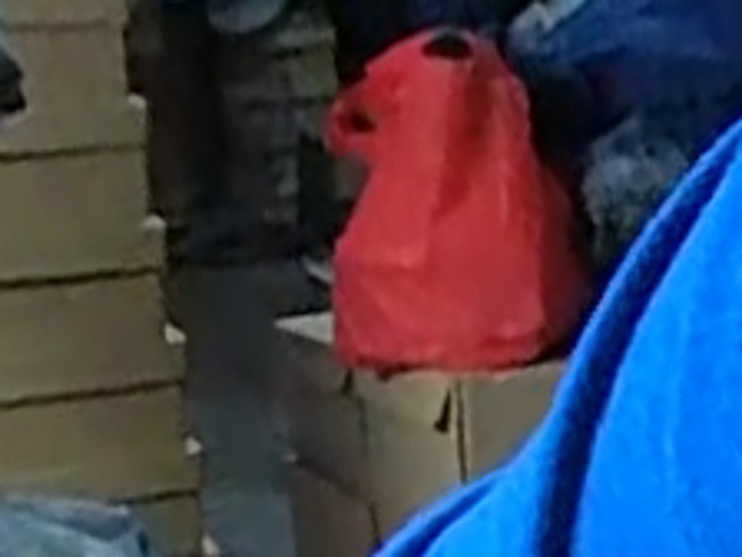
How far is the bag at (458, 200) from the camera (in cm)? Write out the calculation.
Opposite edges: (458, 30), (458, 372)
True size ≈ 20.3 cm
Apparent size = 372 - 30 = 342 px
Focal length ≈ 1930 px
Distance = focal length * true size / apparent size = 1930 * 20.3 / 342 = 114.6 cm
